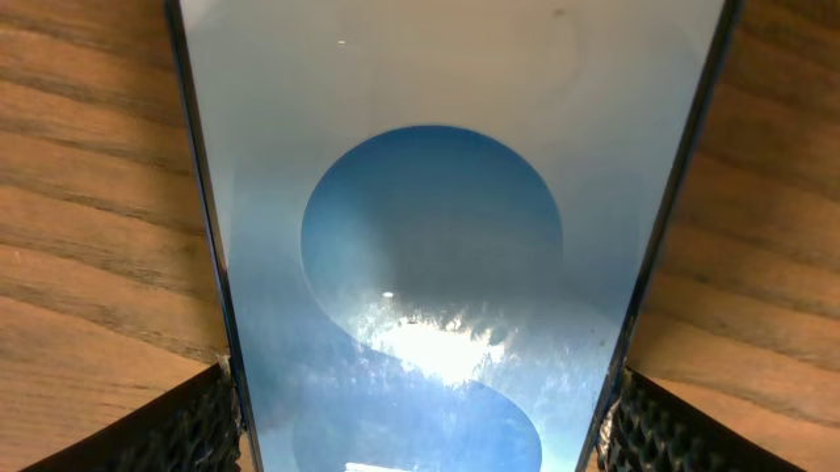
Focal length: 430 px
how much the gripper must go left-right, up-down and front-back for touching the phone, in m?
0.004 metres to the right, 0.057 metres up and 0.005 metres back
